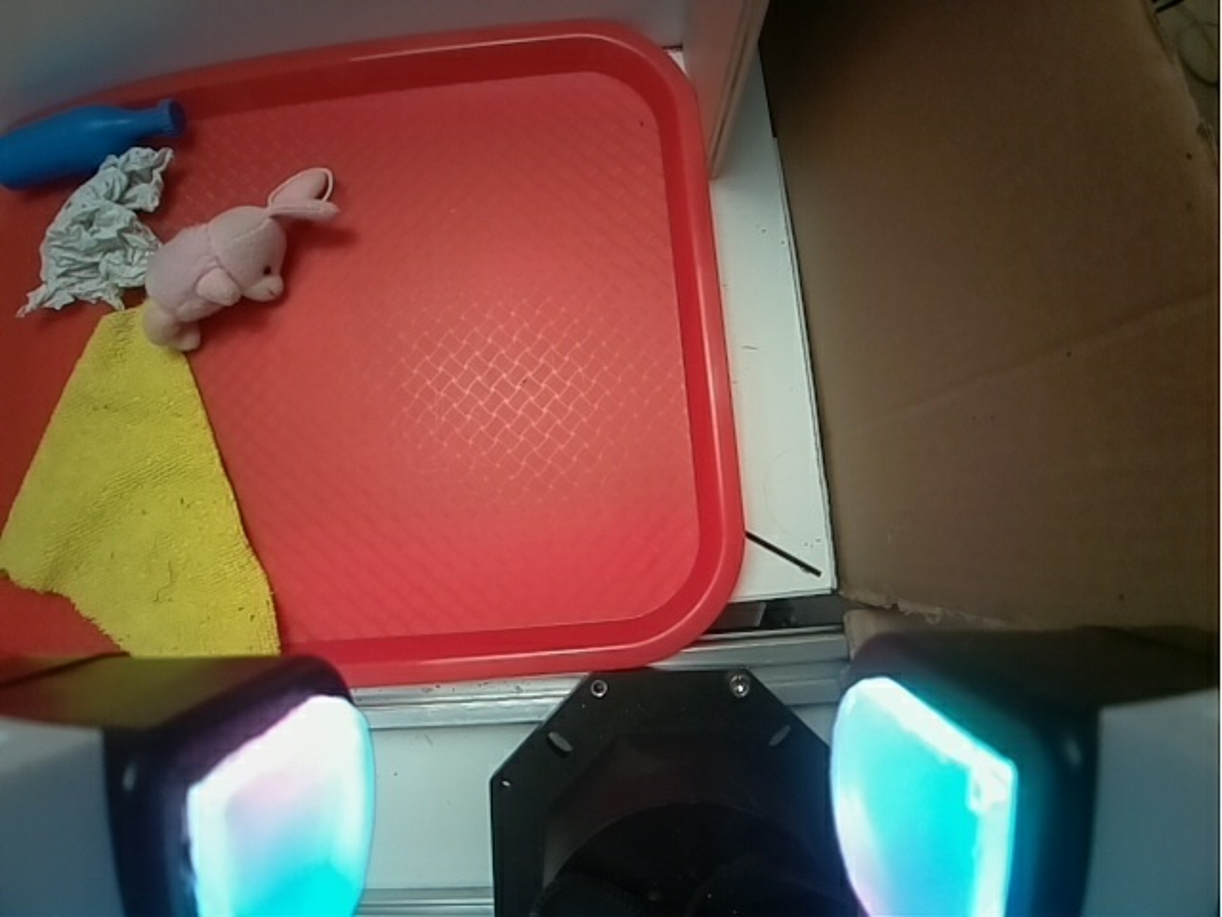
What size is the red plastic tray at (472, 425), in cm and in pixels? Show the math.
Actual size ≈ 31.1 cm
Edge pixels: (395, 41), (466, 677)
Size in the image = sqrt((466 - 395)^2 + (677 - 41)^2) = 640 px
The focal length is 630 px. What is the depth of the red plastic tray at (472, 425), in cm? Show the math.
Distance = focal length * actual size / size in the image = 630 * 31.1 / 640 = 30.6 cm
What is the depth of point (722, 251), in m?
0.307
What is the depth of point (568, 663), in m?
0.278
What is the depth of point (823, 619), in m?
0.289
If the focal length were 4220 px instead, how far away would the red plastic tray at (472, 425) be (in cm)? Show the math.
Distance = focal length * actual size / size in the image = 4220 * 31.1 / 640 = 205.1 cm
